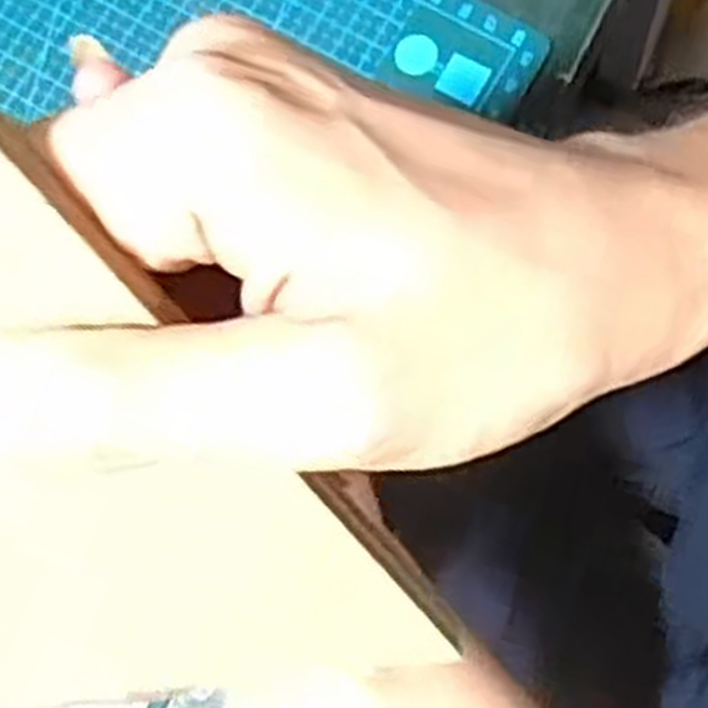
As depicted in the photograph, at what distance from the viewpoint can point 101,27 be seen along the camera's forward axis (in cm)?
36.9

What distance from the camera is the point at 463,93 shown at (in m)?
0.35

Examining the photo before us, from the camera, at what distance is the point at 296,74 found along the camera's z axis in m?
0.17

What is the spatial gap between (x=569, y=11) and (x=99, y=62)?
204 mm

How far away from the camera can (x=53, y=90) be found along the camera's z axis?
1.205 ft

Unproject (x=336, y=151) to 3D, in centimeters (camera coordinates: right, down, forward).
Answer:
(-0.3, -3.0, 16.7)

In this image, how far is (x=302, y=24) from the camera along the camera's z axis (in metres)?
0.36

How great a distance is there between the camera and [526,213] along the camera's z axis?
0.18 meters

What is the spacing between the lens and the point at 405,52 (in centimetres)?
35.5

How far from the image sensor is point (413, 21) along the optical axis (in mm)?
357

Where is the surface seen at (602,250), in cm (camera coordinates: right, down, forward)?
(4.1, -1.7, 18.4)

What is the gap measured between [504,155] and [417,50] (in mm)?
180

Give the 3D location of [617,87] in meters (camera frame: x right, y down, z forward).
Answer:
(0.256, -0.259, 1.078)

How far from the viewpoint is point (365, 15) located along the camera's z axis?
0.36 meters
